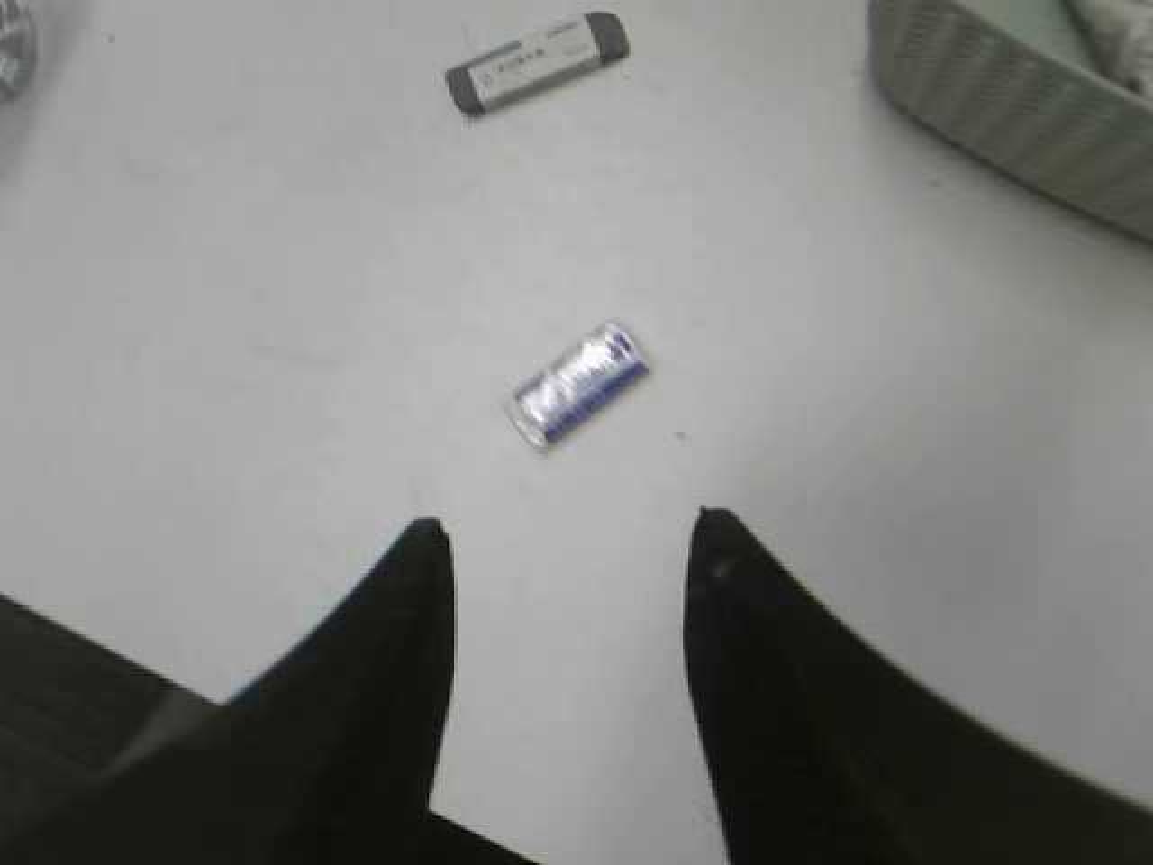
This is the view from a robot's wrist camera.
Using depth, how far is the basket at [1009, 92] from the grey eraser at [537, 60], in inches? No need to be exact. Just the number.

6

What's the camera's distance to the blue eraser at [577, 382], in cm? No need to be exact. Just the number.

31

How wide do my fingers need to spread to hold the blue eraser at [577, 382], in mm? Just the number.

22

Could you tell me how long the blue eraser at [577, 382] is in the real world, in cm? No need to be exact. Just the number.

5

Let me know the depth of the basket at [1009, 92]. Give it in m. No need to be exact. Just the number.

0.23

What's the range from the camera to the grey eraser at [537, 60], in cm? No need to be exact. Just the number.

31

